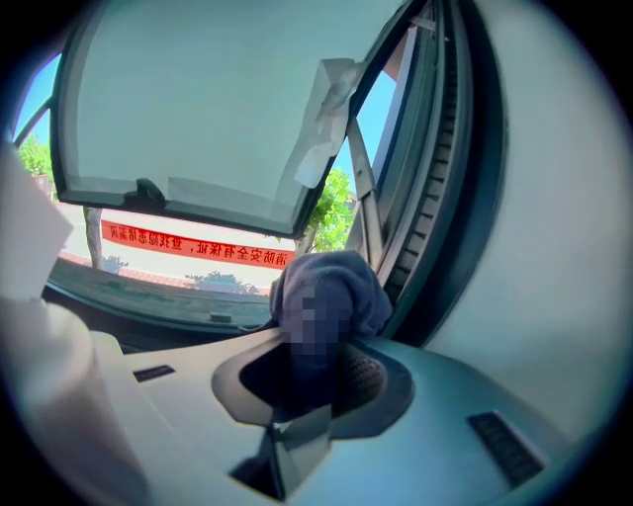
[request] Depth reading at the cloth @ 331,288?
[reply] About 82 mm.
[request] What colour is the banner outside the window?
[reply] The banner is red.
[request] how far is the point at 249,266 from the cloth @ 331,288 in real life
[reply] About 4307 mm.
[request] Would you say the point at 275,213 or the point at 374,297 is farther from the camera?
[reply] The point at 275,213.
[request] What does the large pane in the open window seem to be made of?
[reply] It seems to be made of glass.
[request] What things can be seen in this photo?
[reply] There is an open window, a dark bundled cloth, a pale gripper, a banner with writing on it, some trees and a patch of sky.
